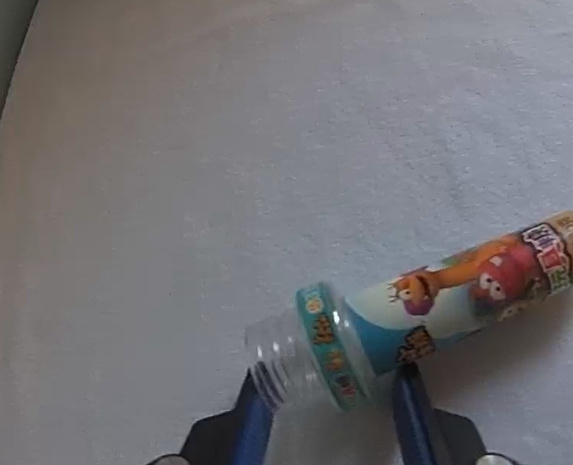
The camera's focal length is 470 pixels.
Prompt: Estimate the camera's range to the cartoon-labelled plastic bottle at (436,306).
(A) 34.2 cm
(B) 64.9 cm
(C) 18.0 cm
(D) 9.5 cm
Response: (D)

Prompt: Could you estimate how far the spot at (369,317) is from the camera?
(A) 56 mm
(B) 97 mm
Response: (B)

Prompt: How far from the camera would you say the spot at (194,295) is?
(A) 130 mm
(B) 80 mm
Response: (A)

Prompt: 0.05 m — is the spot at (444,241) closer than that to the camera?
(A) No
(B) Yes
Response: (A)

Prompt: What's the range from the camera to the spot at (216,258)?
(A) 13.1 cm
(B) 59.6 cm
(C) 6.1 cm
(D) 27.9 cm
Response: (A)

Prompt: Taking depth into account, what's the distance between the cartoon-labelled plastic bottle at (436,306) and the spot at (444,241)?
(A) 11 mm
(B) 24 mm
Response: (B)

